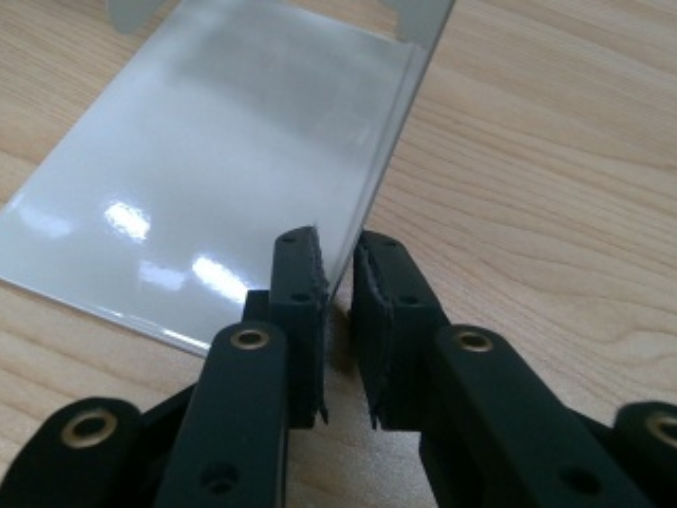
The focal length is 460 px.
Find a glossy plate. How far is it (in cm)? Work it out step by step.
Pixel: (225, 151)
Edge pixels: (105, 92), (370, 199)
Size in pixels = sqrt((370 - 105)^2 + (199 - 92)^2) = 286 px
Real size: about 9.0 cm
Depth = focal length * real size / size in pixels = 460 * 9.0 / 286 = 14.5 cm
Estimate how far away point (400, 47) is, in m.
0.17
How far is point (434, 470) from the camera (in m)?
0.07
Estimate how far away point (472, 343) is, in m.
0.07
